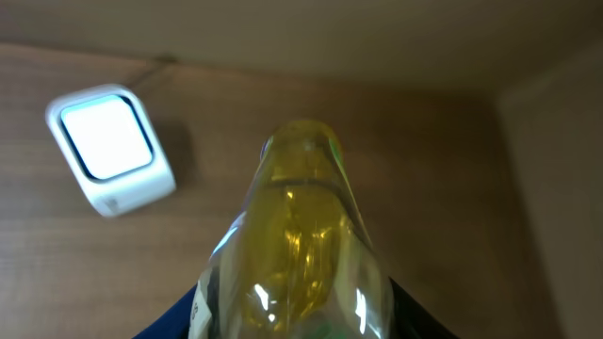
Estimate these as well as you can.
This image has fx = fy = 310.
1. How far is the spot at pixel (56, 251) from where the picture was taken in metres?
About 0.344 meters.
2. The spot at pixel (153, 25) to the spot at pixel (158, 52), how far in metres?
About 0.054 meters.
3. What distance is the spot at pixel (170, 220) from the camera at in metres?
About 0.392 meters.
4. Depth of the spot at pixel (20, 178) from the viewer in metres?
About 0.354 meters.
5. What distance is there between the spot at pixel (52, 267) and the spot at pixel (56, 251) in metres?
About 0.017 meters.
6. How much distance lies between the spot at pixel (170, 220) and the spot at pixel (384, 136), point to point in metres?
About 0.378 meters.
